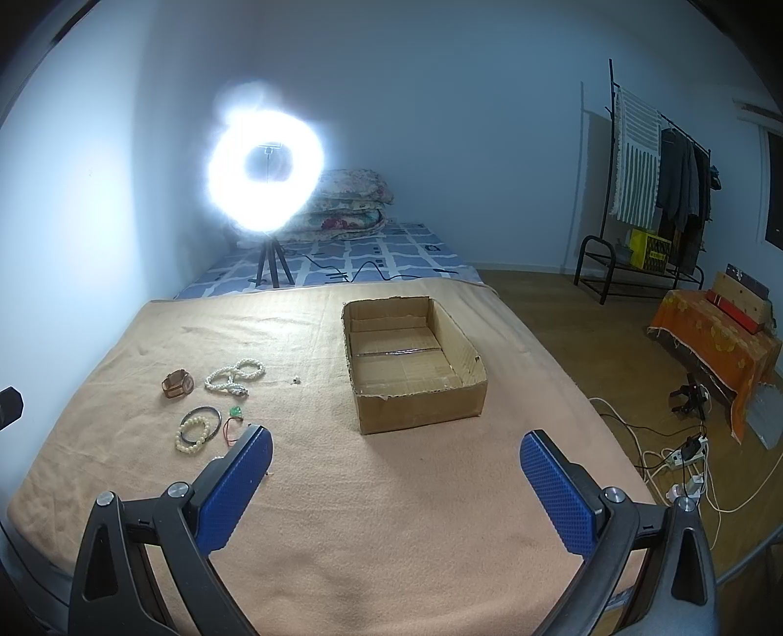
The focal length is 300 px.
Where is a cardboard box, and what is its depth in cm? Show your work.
Pixel: (414, 367)
Edge pixels: (349, 370), (474, 348)
Span in pixels = sqrt((474 - 349)^2 + (370 - 348)^2) = 127 px
Actual span ≈ 19.3 cm
Distance from the camera = focal length * actual span / span in pixels = 300 * 19.3 / 127 = 45.6 cm
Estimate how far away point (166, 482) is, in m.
0.268
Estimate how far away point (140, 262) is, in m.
0.622
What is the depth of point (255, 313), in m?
0.645
